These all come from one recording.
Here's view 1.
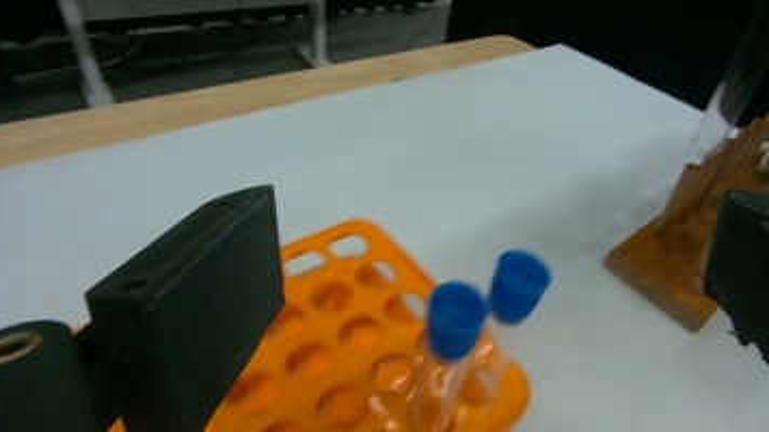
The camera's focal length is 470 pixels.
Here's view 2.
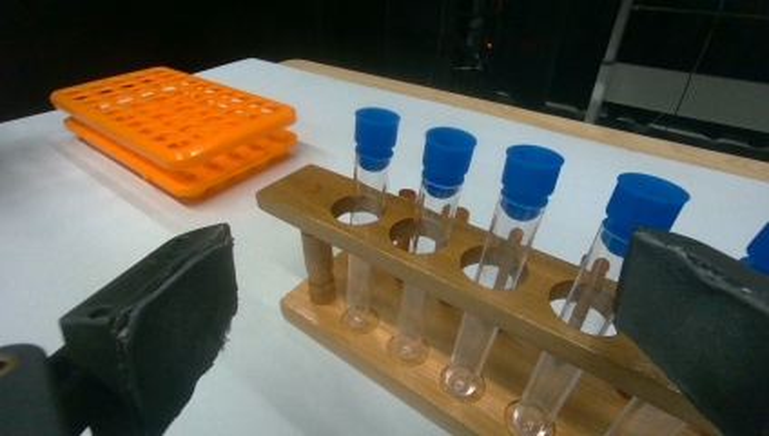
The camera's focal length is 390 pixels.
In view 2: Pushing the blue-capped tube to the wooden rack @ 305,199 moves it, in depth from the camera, farther
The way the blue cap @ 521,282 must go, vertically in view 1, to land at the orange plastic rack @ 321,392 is down.
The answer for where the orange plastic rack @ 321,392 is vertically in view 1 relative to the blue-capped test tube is down.
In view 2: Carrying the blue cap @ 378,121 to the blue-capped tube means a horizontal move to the right in the frame.
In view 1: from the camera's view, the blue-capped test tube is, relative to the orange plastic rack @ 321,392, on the right.
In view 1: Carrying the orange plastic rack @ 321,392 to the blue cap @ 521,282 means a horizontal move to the right in the frame.
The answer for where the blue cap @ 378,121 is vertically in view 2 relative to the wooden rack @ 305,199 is up.
